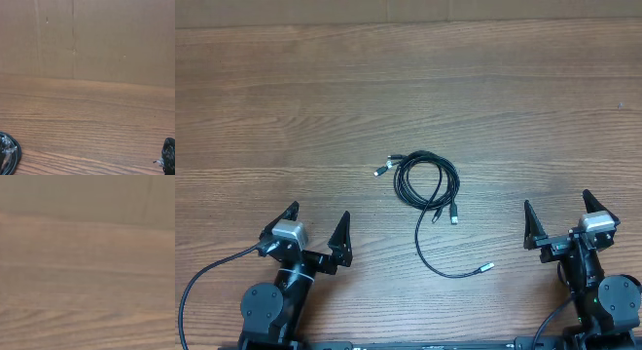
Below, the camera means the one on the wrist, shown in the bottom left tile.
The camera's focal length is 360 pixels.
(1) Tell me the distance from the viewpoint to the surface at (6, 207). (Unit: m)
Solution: 0.62 m
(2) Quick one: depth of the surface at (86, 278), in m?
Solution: 0.47 m
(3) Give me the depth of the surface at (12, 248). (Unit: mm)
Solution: 516 mm
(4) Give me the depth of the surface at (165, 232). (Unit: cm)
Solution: 62 cm
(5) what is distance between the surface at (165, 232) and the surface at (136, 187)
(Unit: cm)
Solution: 9 cm
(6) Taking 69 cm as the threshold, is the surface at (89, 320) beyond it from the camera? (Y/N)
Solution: N
